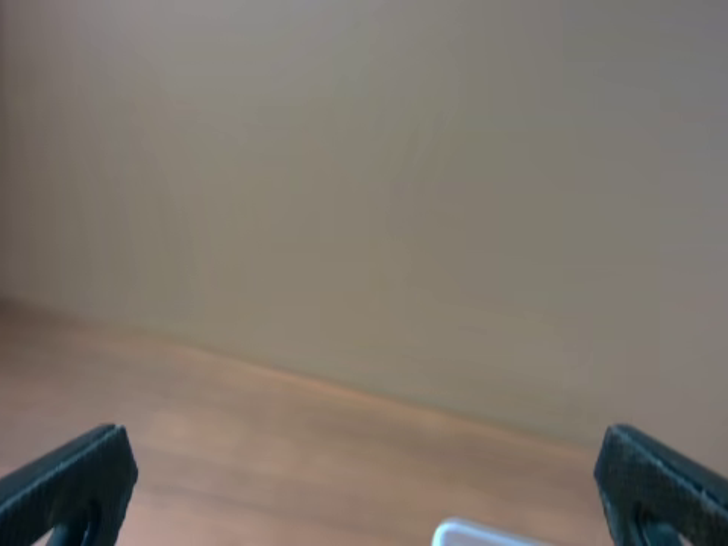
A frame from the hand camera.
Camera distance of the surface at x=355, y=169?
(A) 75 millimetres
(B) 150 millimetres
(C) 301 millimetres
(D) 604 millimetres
(D)
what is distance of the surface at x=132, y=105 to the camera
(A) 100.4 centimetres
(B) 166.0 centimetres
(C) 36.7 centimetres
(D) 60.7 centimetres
(D)
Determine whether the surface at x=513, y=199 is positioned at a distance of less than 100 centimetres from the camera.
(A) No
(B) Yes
(B)
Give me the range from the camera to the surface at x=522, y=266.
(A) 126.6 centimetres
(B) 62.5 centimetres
(B)
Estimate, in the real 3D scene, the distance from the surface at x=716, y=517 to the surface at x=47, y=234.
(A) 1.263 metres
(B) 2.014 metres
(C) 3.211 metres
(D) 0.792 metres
(D)
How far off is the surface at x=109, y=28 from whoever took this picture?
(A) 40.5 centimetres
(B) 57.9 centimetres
(B)
